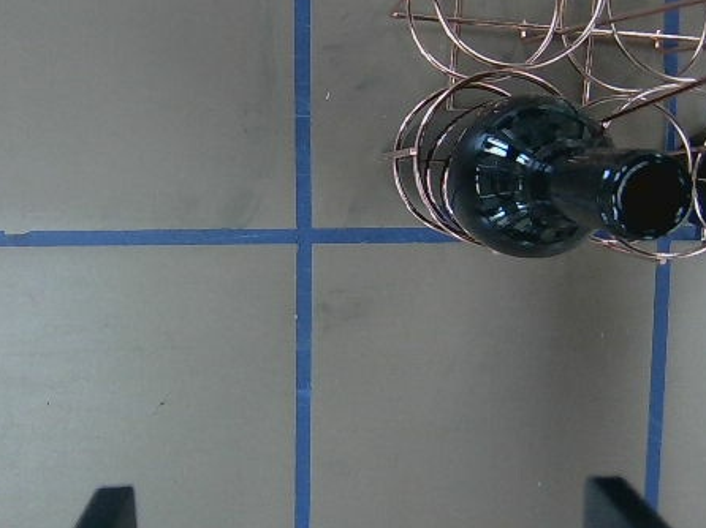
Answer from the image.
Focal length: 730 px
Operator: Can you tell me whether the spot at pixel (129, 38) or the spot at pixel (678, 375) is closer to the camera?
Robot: the spot at pixel (129, 38)
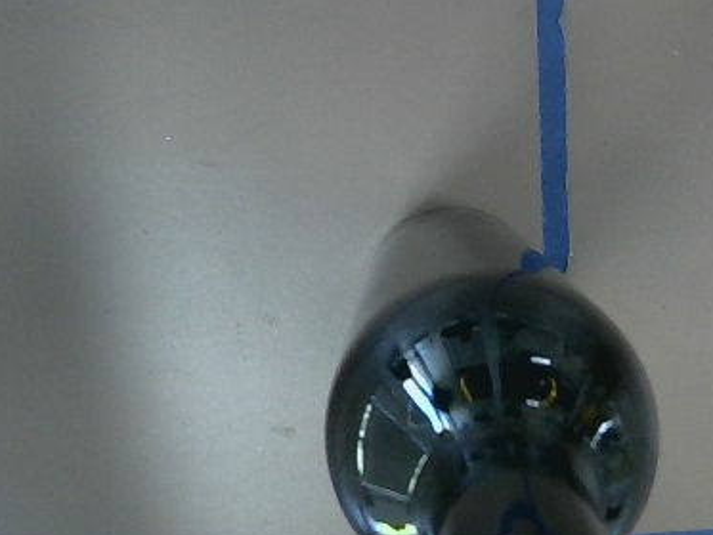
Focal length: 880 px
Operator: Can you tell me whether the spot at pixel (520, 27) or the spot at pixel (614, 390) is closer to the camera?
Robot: the spot at pixel (614, 390)
